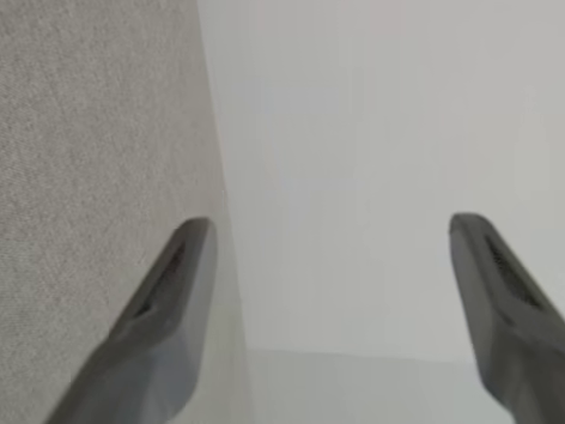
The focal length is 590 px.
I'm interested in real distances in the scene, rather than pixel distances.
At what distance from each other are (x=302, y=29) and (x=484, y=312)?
1.612 ft

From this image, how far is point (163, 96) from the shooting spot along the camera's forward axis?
322 millimetres

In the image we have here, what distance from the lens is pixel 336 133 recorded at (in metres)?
0.585

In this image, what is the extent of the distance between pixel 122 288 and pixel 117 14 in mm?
124

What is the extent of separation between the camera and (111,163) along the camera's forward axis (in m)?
0.263

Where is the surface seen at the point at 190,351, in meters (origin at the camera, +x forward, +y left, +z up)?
(0.089, 0.013, -0.021)

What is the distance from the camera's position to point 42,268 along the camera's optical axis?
21.8cm

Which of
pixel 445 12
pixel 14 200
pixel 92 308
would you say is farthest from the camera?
pixel 445 12

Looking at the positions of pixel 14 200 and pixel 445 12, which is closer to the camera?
pixel 14 200

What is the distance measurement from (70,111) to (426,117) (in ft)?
1.314

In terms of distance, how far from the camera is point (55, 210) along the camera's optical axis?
8.80 inches

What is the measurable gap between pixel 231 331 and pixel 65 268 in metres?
0.270

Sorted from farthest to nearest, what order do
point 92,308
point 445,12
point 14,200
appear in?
point 445,12 → point 92,308 → point 14,200

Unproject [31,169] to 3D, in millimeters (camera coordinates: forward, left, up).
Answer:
(209, 86, 15)

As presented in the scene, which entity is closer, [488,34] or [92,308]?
[92,308]

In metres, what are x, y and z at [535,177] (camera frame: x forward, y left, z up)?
(0.574, -0.257, 0.034)

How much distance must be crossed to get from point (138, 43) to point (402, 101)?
32.6 centimetres

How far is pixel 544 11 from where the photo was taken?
48.6 centimetres

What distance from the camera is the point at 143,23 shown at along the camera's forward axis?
0.291 meters

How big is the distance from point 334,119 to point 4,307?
423 millimetres

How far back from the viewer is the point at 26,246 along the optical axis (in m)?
0.209

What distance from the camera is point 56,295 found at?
0.745ft
